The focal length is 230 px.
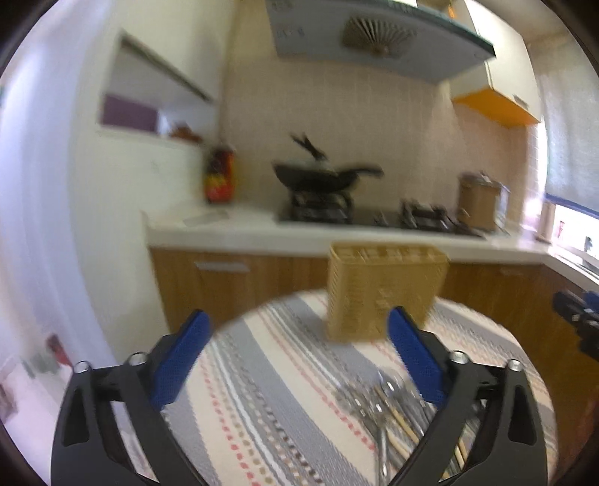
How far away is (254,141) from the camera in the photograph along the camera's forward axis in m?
0.99

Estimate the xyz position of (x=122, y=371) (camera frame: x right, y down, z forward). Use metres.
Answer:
(-0.061, 0.043, 0.053)

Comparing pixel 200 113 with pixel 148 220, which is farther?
pixel 200 113

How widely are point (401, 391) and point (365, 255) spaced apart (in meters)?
0.21

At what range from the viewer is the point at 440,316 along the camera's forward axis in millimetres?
383

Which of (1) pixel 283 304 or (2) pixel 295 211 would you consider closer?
(1) pixel 283 304

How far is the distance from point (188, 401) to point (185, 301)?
42.8 cm

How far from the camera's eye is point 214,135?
0.95 m

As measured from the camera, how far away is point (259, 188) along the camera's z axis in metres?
1.06

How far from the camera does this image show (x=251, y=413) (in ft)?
0.69

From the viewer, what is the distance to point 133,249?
0.46 m

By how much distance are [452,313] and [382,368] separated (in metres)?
0.23

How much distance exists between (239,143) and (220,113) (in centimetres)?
19.4

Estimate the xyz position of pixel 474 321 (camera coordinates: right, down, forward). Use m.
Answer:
(0.357, 0.151, 0.353)

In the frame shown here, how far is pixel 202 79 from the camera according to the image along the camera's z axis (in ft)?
2.22

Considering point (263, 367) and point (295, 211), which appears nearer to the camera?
point (263, 367)

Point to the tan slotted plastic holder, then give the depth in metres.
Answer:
(382, 292), 0.304 metres

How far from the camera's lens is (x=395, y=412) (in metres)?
0.21
